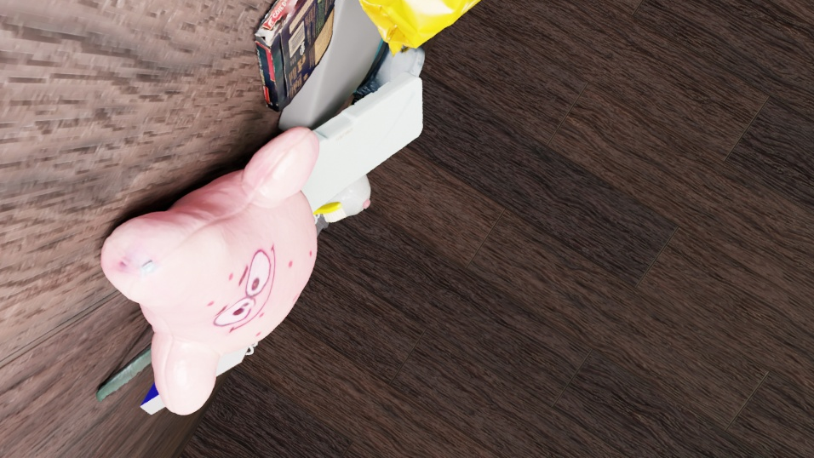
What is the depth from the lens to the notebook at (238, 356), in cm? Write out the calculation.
Opposite edges: (144, 361), (340, 205)
True size across the view: about 23.6 cm
Size in pixels = sqrt((340 - 144)^2 + (361 - 205)^2) = 251 px
Focal length: about 780 px
Distance = focal length * true size / size in pixels = 780 * 23.6 / 251 = 73.3 cm
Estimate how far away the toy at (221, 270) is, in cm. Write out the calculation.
Opposite edges: (100, 265), (318, 142)
True size across the view: about 15.4 cm
Size in pixels = sqrt((318 - 100)^2 + (265 - 142)^2) = 250 px
Distance = focal length * true size / size in pixels = 780 * 15.4 / 250 = 48.0 cm
